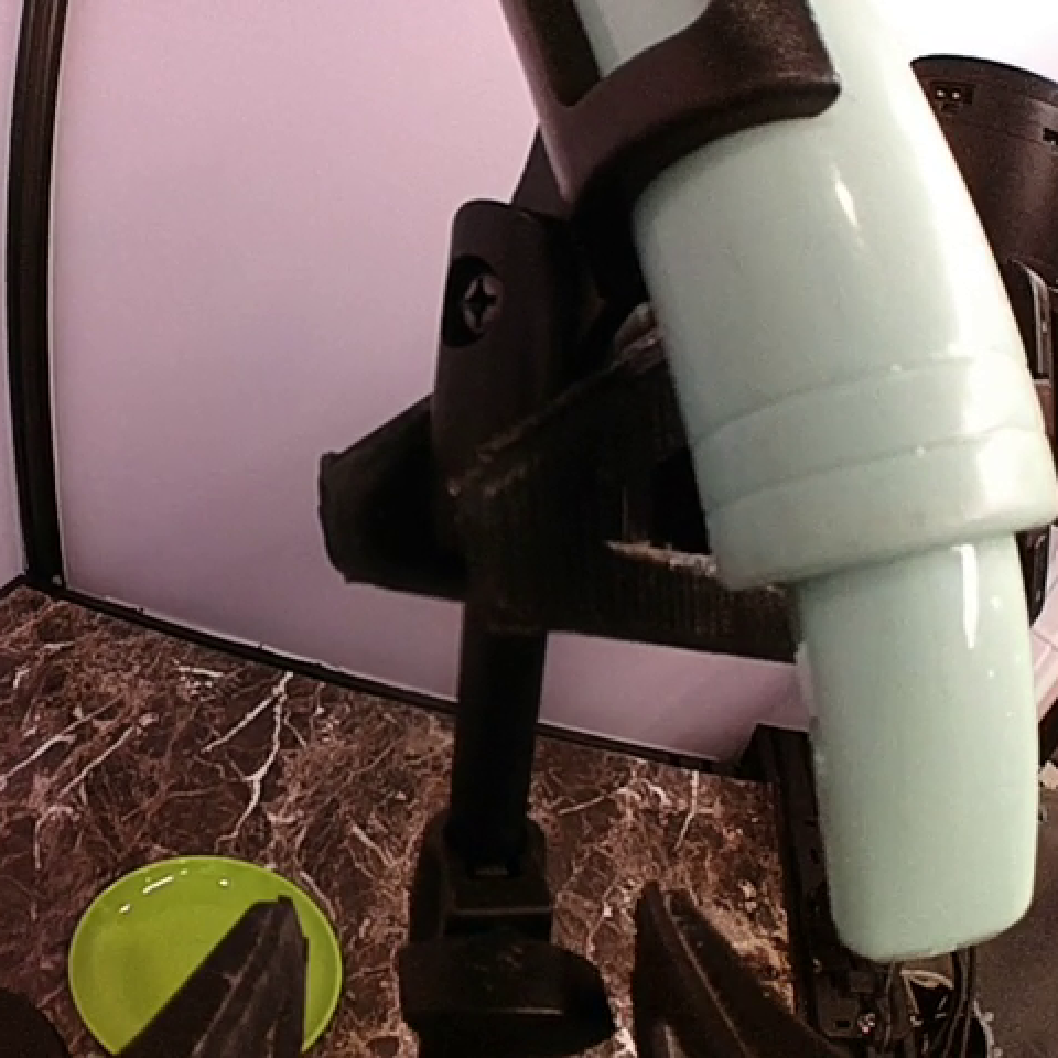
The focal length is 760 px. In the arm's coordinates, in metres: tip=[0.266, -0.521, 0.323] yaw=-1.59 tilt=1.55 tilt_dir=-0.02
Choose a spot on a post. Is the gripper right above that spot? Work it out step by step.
Post: pixel (492, 706)
Spot straight below the gripper: (468, 932)
Gap right in the image ~ 0.001 m
Gap up in the image ~ 0.020 m
Image right, in the arm's axes = (cos(yaw), sin(yaw)) = (cos(-1.59), sin(-1.59)) = (-0.019, -1.000)
Image up, in the arm's axes = (-sin(yaw), cos(yaw)) = (1.000, -0.019)
Move = gap right * image right + gap up * image up = 0.001 * (-0.019, -1.000) + 0.020 * (1.000, -0.019) = (0.020, -0.001) m
Goal = tip + move = (0.266, -0.521) + (0.020, -0.001) = (0.286, -0.522) m
Length of the move = sqrt(0.020**2 + (-0.001)**2) = 0.02002 m
Lined up (within 0.02 m)? 0.02002 >= 0.02, so no
